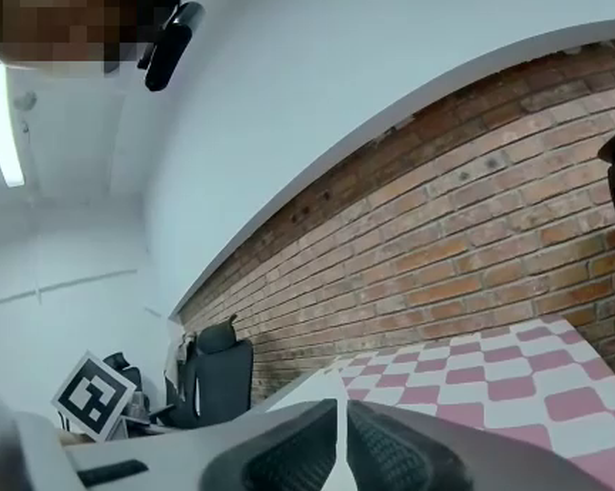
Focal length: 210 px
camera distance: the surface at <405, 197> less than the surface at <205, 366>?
yep
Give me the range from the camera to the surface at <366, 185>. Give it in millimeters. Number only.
722
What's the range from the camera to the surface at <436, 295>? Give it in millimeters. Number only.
562
